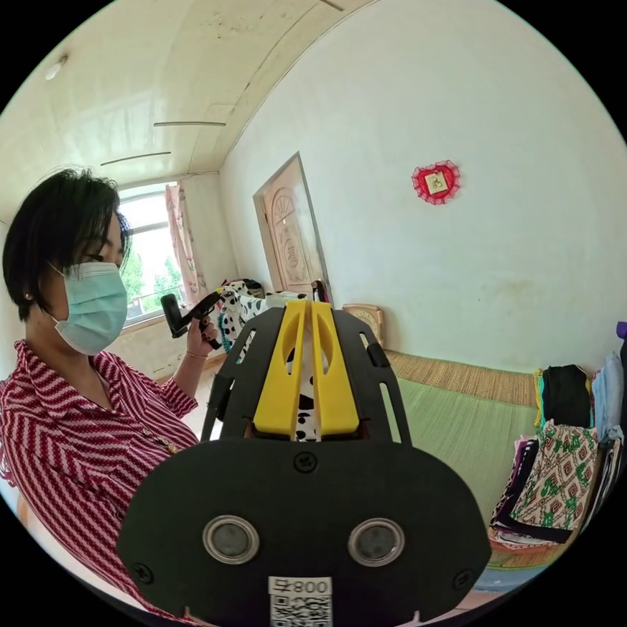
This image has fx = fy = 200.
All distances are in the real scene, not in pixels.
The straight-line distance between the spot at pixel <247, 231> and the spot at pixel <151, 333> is 2.06 m.
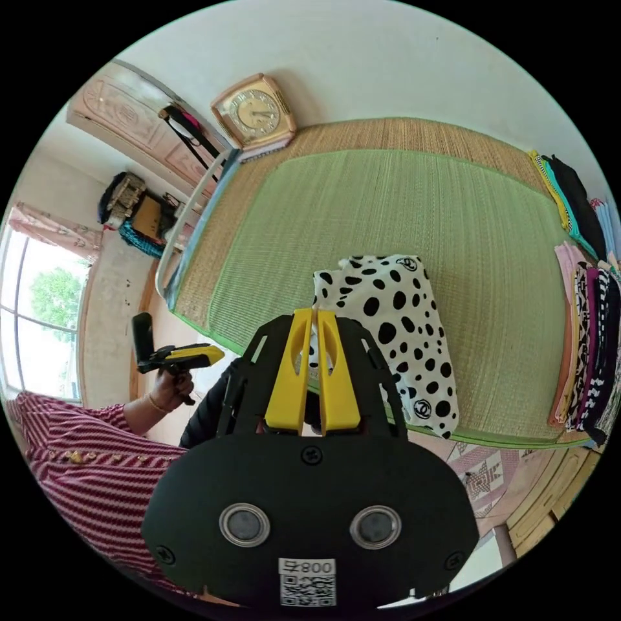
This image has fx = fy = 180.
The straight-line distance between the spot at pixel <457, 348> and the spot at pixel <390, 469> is 0.36 m.
